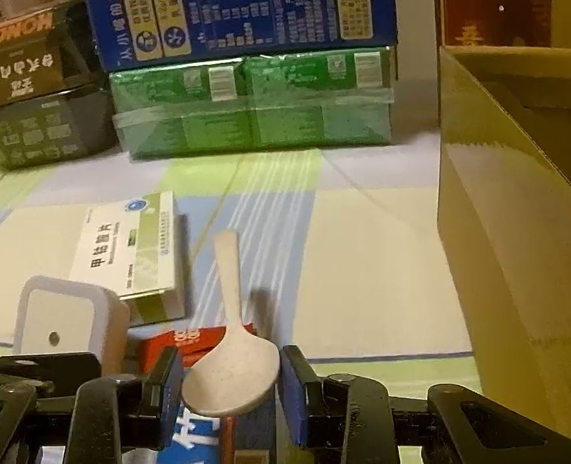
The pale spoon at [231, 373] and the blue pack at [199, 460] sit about 6.2 centimetres from each other.
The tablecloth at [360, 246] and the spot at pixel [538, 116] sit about 14.9 centimetres from each other.
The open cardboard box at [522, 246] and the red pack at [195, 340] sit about 16.4 centimetres from each other.
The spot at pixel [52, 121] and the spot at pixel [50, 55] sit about 7.3 centimetres from each other.
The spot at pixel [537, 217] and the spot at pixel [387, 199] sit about 23.3 centimetres from each other.
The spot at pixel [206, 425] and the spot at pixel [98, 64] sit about 39.8 centimetres from each other.
